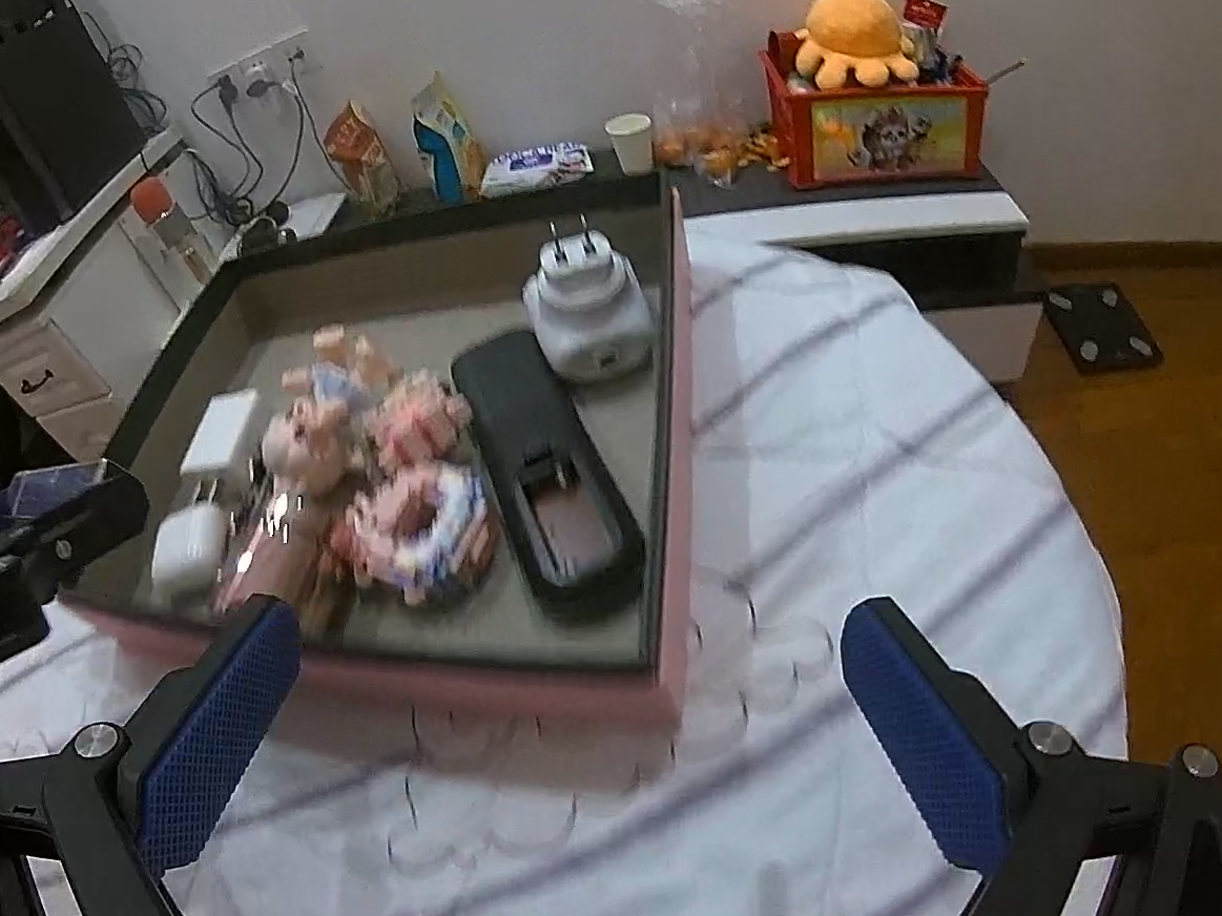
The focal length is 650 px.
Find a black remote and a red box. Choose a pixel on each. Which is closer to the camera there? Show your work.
Black remote: at (570, 526), depth ≈ 23.2 cm
Red box: at (896, 128), depth ≈ 79.7 cm
Comparison: 23.2 < 79.7
Answer: black remote
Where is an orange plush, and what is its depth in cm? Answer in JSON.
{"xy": [850, 28], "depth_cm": 73.6}
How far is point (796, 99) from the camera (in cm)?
79.6
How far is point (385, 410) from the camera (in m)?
0.268
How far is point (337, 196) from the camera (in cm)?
120.4
